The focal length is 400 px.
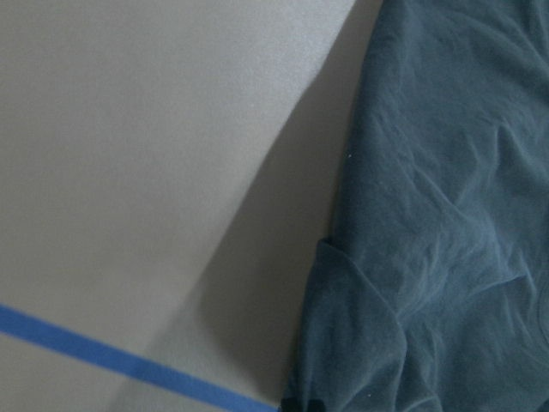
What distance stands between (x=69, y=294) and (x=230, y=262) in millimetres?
68

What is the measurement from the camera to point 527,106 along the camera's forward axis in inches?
11.41

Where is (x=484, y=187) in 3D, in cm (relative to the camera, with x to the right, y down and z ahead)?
(13.8, -1.4, 26.4)

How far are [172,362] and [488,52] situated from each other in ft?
0.903

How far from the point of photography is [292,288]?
0.204 meters

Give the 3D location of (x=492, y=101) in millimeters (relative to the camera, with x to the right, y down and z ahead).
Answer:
(148, -73, 271)

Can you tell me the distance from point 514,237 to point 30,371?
0.984ft

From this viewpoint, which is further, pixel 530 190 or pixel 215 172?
pixel 530 190

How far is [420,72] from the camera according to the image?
241 millimetres

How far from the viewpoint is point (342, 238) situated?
192mm

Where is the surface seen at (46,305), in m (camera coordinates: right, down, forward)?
(-0.086, 0.037, 0.150)

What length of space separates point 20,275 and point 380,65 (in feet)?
0.653

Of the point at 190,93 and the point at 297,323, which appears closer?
the point at 190,93

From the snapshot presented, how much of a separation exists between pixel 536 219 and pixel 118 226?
0.293 meters

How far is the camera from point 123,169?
0.531ft

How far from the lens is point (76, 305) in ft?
0.508

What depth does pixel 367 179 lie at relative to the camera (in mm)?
204

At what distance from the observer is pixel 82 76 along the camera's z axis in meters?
0.152

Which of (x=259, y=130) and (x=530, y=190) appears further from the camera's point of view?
(x=530, y=190)

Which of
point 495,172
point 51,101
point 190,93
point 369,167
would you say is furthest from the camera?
point 495,172

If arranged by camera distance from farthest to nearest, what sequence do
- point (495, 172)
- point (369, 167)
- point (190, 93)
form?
point (495, 172) → point (369, 167) → point (190, 93)

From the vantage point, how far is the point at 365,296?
173 millimetres
